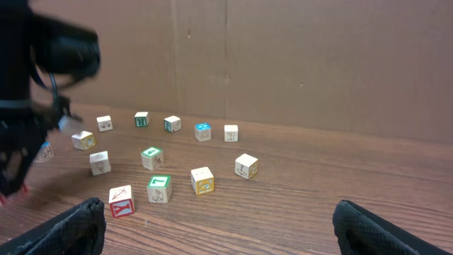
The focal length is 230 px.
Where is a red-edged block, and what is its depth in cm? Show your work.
Location: (122, 206)
Endpoints: (118, 187), (124, 215)
Size in pixels = sqrt((124 - 118)^2 + (215 - 187)^2) = 29 px
True size: about 4.1 cm
Distance = focal length * true size / size in pixels = 230 * 4.1 / 29 = 32.5 cm
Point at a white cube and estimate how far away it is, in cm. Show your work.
Location: (245, 167)
Endpoints: (235, 162), (257, 170)
Size in pixels = sqrt((257 - 235)^2 + (170 - 162)^2) = 23 px
True size: about 4.2 cm
Distance = focal length * true size / size in pixels = 230 * 4.2 / 23 = 42.0 cm
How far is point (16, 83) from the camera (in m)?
0.27
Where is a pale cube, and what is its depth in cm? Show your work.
Location: (159, 184)
Endpoints: (159, 175), (159, 202)
Size in pixels = 202 - 175 = 27 px
True size: about 4.0 cm
Distance = focal length * true size / size in pixels = 230 * 4.0 / 27 = 34.1 cm
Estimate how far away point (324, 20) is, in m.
0.49
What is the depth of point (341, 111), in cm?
55.8
